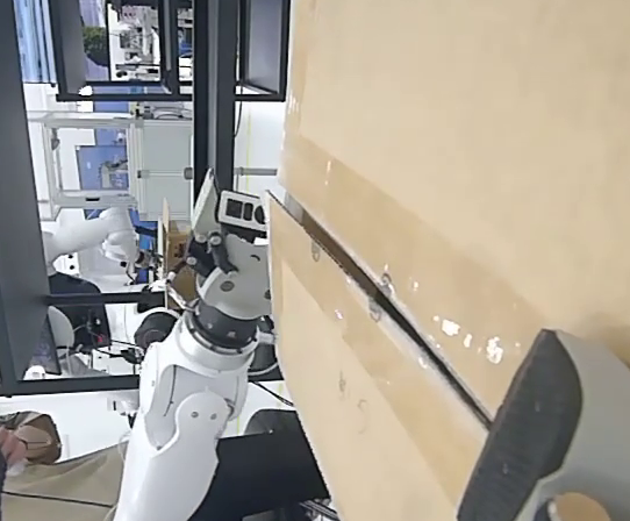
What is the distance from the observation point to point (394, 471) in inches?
7.43

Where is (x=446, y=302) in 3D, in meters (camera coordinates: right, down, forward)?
(0.034, 0.013, 0.153)

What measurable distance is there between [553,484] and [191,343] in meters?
0.449

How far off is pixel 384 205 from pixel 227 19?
0.612 meters

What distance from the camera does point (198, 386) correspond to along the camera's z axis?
51.3 centimetres

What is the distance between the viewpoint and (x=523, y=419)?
0.090 m

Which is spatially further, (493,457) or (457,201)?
(457,201)

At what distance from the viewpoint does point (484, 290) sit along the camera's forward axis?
0.137 m

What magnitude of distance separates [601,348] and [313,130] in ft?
0.637

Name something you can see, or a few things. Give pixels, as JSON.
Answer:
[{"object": "monitor", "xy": [264, 37]}]

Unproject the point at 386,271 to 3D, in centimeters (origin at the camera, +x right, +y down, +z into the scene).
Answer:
(2.3, 0.6, 19.0)

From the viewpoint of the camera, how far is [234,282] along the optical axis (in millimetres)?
458

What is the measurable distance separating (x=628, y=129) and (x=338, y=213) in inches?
5.62

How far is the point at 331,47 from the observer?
0.242 meters

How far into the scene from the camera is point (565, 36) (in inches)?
4.42

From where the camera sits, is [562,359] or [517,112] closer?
[562,359]

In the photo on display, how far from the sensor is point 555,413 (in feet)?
0.279

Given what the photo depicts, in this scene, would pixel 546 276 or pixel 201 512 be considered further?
pixel 201 512
